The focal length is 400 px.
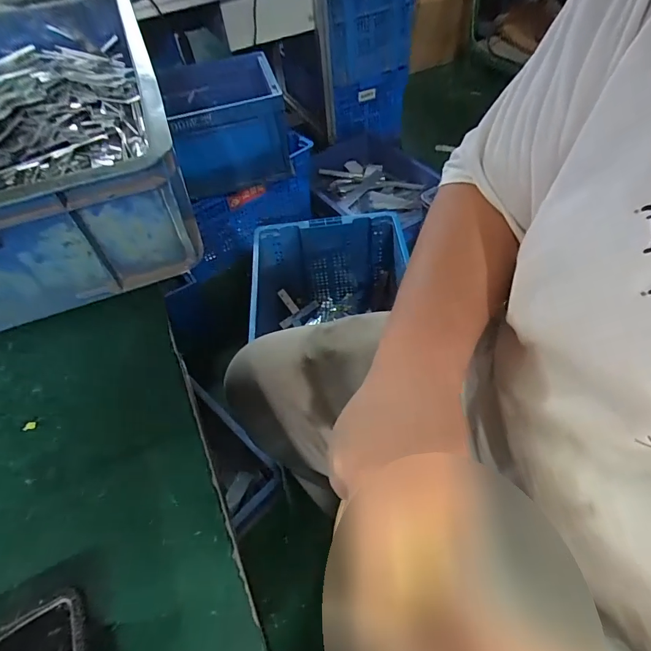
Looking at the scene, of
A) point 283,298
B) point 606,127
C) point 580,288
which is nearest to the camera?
point 606,127

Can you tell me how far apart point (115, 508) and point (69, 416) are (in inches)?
3.77

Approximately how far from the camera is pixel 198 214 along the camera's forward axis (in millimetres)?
1363

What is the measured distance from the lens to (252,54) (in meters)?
1.38

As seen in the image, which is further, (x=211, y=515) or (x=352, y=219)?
(x=352, y=219)

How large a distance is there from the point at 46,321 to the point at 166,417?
0.18 meters

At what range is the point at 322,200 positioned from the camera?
1583 millimetres

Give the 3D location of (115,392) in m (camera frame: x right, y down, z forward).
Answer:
(-0.171, 0.055, 0.329)

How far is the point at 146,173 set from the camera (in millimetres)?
316

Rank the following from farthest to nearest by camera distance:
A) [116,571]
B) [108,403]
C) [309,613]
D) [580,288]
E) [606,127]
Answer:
[309,613] > [108,403] > [116,571] > [580,288] > [606,127]

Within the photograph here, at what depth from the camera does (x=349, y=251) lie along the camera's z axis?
1.22 meters

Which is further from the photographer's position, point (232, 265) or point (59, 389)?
point (232, 265)

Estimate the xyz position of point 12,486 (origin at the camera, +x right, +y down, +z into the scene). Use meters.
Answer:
(-0.224, 0.115, 0.289)

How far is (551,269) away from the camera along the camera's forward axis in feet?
0.76

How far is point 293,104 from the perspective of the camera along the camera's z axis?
6.532 feet

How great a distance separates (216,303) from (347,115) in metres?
1.01

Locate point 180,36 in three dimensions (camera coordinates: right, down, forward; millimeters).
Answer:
(-642, -1280, 1790)

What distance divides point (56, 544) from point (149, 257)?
0.782ft

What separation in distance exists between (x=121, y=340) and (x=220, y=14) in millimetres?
1603

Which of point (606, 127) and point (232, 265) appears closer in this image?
point (606, 127)

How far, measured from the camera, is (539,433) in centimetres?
26.1

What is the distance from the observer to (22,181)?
553 mm

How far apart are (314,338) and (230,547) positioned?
285 mm
